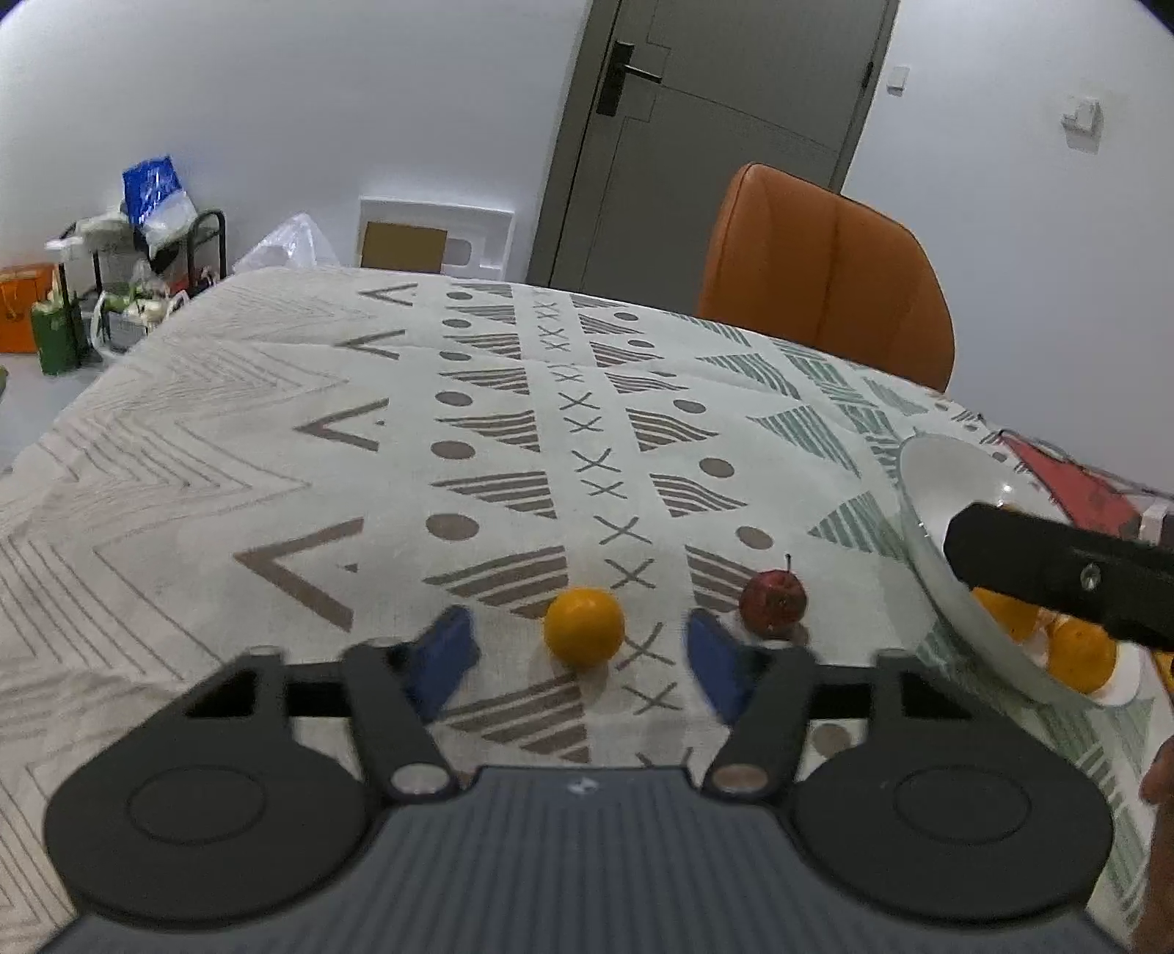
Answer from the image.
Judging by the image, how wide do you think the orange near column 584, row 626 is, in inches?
1

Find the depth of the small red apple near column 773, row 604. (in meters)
0.18

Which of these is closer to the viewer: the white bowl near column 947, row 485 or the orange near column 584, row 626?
orange

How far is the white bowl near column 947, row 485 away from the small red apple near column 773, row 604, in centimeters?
19

